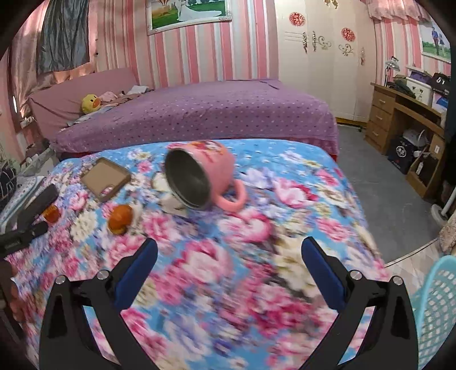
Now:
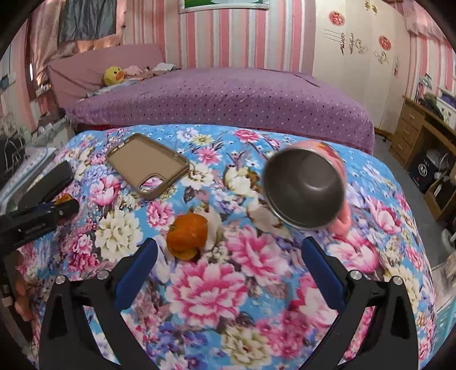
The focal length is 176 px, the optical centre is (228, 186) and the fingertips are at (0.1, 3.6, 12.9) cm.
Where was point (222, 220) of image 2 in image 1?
[142, 208]
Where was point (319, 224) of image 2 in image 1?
[202, 204]
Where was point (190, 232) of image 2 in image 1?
[117, 214]
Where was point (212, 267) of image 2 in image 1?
[132, 238]
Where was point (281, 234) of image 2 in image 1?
[179, 214]
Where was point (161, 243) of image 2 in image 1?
[107, 226]
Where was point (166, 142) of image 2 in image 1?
[119, 161]
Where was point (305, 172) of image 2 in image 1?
[188, 167]
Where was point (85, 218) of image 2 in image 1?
[65, 220]
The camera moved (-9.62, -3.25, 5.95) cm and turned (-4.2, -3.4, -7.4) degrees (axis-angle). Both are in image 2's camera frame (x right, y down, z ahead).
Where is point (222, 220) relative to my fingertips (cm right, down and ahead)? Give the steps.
Same point in image 1: (142, 208)
Lens distortion: too large to triangulate
Depth ≈ 16.1 cm
Right of the camera = (x - centre x) · depth / focal length = (222 - 228) · 16.1 / 176 = -0.5 cm
Down from the camera = (y - centre y) · depth / focal length = (220 - 186) · 16.1 / 176 = 3.1 cm
From the fingertips = (right, down, depth) - fingertips = (-0.5, 3.1, 16.1) - (0.1, 3.6, 12.9) = (-0.6, -0.5, 3.2) cm
Is that point where the fingertips would close? no
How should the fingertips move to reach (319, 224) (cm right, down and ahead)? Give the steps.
Same point in image 1: (202, 204)
Lens distortion: too large to triangulate
Depth ≈ 13.9 cm
Right of the camera ≈ 8.0 cm
Down from the camera ≈ 3.3 cm
From the fingertips = (right, down, depth) - fingertips = (8.0, 3.3, 13.9) - (0.1, 3.6, 12.9) = (7.9, -0.3, 1.0) cm
Is that point where the fingertips would close? no
